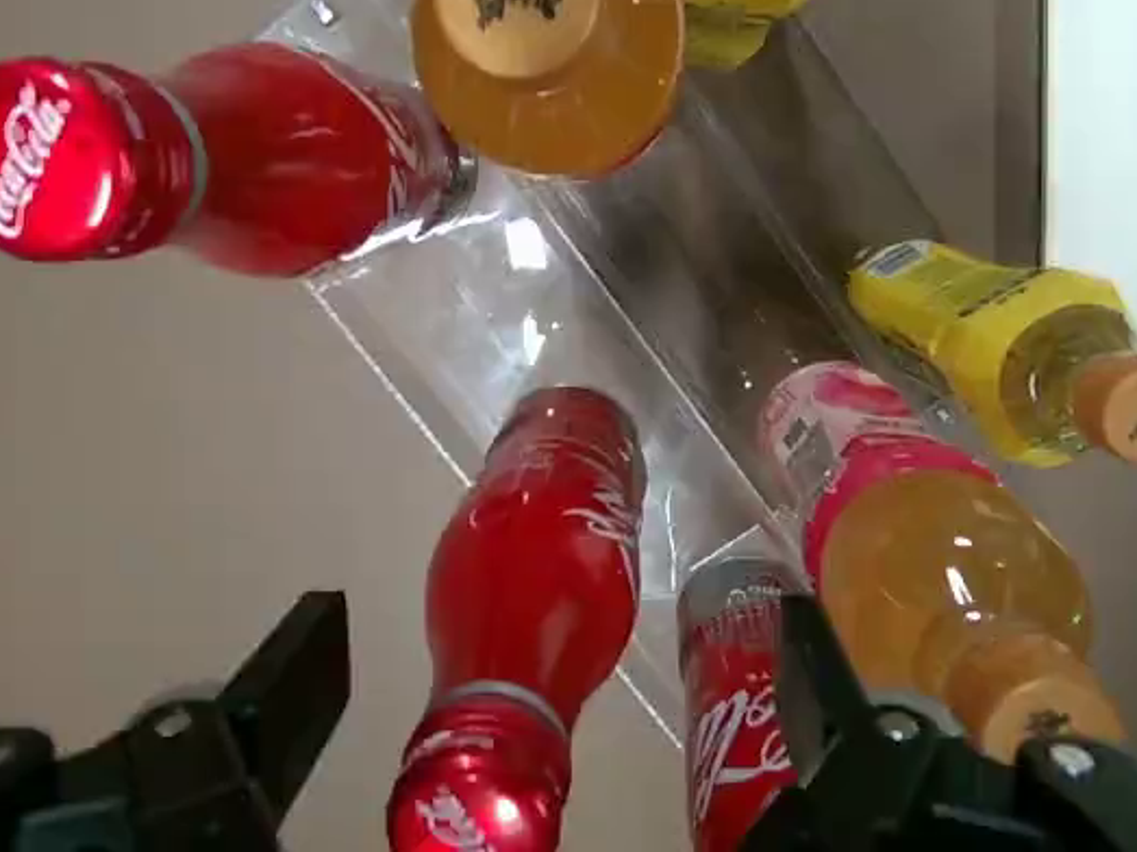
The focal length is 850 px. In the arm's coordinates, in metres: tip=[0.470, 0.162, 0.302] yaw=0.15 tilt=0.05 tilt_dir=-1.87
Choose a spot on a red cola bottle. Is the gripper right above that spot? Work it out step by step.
Red cola bottle: at (535, 559)
Where the gripper would land: (580, 537)
Offset right in the picture ≈ -0.009 m
Offset up in the picture ≈ -0.002 m
Picture right, in the arm's axes = (cos(yaw), sin(yaw)) = (cos(0.15), sin(0.15)) = (0.989, 0.149)
Picture up, in the arm's axes = (-sin(yaw), cos(yaw)) = (-0.149, 0.989)
Move = offset right × picture right + offset up × picture up = -0.009 × (0.989, 0.149) + (-0.002) × (-0.149, 0.989) = (-0.009, -0.003) m
Target = tip + move = (0.470, 0.162) + (-0.009, -0.003) = (0.461, 0.159) m
Distance to move = √((-0.009)² + (-0.003)²) = 0.009 m
Lined up (within 0.02 m)? 0.009 < 0.02, so yes
